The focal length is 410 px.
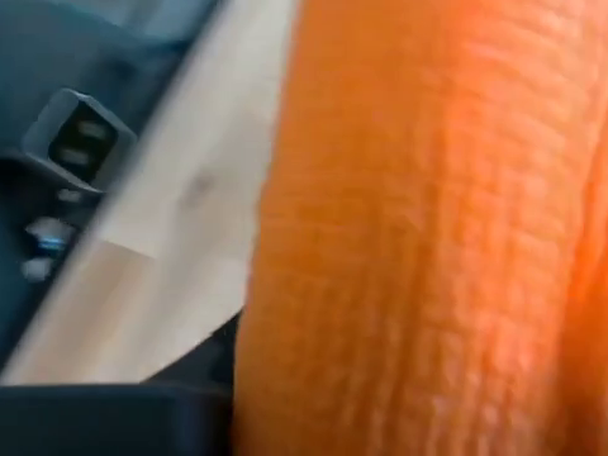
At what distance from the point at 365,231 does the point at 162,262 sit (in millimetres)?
175

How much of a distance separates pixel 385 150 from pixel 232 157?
17.8 cm

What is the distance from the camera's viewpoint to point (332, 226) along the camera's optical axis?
0.062m

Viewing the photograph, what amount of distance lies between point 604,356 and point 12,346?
26.6 centimetres

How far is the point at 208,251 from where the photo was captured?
0.207 meters

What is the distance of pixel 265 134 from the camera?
22.8 cm

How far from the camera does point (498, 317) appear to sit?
58 millimetres

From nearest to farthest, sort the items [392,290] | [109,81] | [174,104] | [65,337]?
[392,290], [65,337], [109,81], [174,104]

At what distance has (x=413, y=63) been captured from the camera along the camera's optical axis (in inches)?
2.43

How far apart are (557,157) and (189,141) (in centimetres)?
21.7

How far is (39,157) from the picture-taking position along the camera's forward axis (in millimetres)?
208

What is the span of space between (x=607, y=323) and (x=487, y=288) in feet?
0.069

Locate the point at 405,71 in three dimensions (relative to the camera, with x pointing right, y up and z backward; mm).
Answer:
(15, 24, -62)

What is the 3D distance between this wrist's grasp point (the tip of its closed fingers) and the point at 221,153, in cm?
15.1

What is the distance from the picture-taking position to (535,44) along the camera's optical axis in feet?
0.204

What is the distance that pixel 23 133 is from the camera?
0.211 meters

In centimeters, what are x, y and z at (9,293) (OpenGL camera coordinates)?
(-16.7, -3.7, -23.2)

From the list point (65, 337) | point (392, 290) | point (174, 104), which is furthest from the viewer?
point (174, 104)

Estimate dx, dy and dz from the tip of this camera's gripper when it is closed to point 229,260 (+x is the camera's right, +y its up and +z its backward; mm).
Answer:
(-48, 3, -92)

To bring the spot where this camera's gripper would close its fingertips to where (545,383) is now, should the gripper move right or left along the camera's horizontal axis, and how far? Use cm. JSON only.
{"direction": "right", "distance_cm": 2.3}

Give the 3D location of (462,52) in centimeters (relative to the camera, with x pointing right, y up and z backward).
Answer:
(2.4, 2.6, -6.1)

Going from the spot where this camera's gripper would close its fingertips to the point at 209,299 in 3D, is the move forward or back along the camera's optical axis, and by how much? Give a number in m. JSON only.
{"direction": "forward", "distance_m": 0.086}

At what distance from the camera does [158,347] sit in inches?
7.59

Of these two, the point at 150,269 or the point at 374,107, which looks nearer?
the point at 374,107

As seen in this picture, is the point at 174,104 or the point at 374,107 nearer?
the point at 374,107
